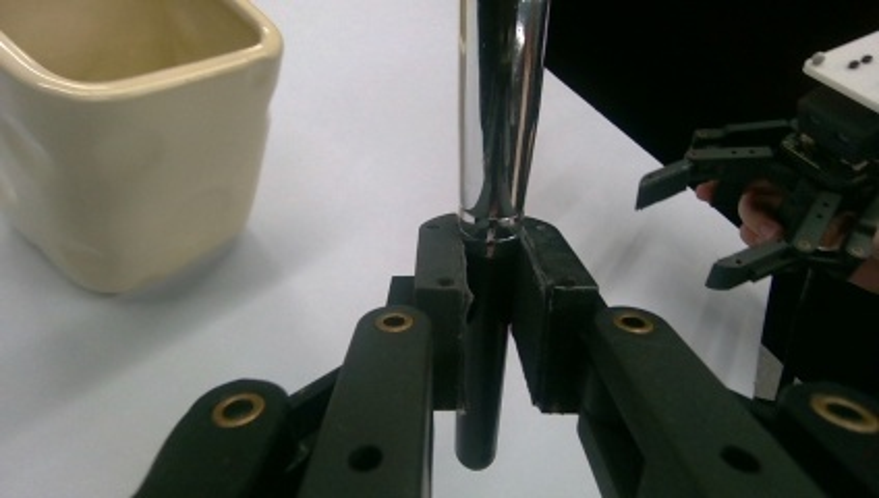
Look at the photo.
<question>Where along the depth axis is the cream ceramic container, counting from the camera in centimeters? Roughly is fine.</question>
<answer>13</answer>
